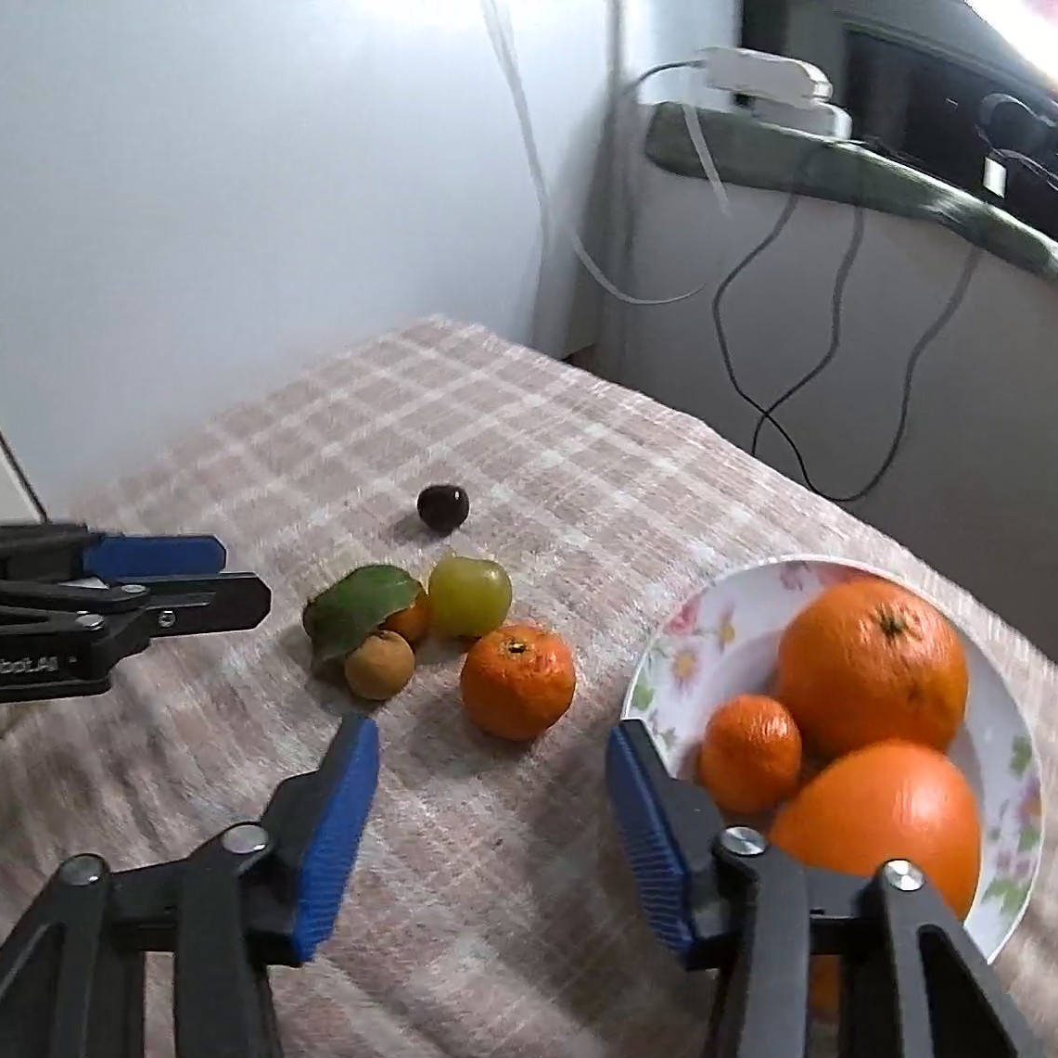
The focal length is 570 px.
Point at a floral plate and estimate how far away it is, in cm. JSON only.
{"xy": [716, 639], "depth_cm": 19.3}
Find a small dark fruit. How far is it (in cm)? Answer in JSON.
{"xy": [442, 508], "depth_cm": 26.2}
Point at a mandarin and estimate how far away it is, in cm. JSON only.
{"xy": [517, 679], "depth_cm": 18.0}
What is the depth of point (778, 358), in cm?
48.1
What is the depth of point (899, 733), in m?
0.13
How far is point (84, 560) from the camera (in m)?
0.18
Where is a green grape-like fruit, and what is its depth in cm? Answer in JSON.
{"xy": [470, 593], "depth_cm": 21.7}
